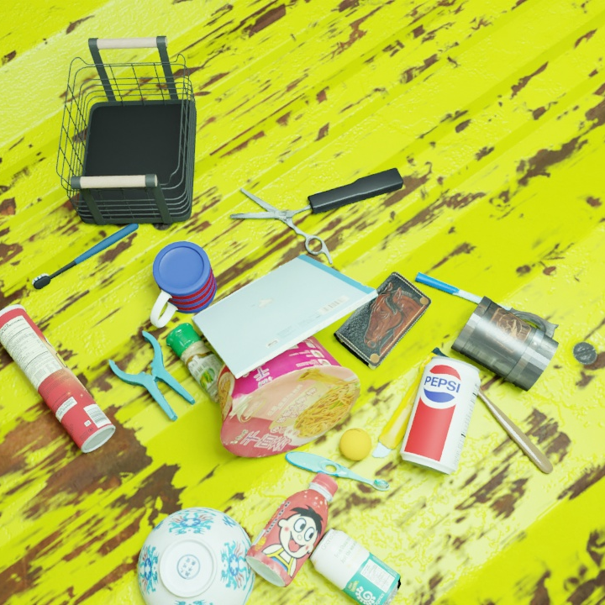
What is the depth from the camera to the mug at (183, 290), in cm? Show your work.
Opposite edges: (165, 246), (164, 326)
True size across the line of sight ≈ 10.6 cm
Size in the image = √((165 - 164)² + (326 - 246)²) = 80 px
Focal length ≈ 770 px
Depth = focal length × true size / size in the image = 770 × 10.6 / 80 = 102.0 cm
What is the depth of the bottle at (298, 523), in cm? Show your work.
Opposite edges: (332, 478), (260, 576)
True size across the line of sight ≈ 14.5 cm
Size in the image = √((332 - 260)² + (576 - 478)²) = 122 px
Depth = focal length × true size / size in the image = 770 × 14.5 / 122 = 91.5 cm
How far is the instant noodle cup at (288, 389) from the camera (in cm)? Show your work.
Opposite edges: (220, 431), (360, 383)
True size across the line of sight ≈ 17.9 cm
Size in the image = √((360 - 220)² + (431 - 383)²) = 148 px
Depth = focal length × true size / size in the image = 770 × 17.9 / 148 = 93.1 cm
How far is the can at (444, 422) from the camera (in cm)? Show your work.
Opposite edges: (456, 359), (426, 467)
True size across the line of sight ≈ 13.6 cm
Size in the image = √((456 - 426)² + (467 - 359)²) = 112 px
Depth = focal length × true size / size in the image = 770 × 13.6 / 112 = 93.5 cm
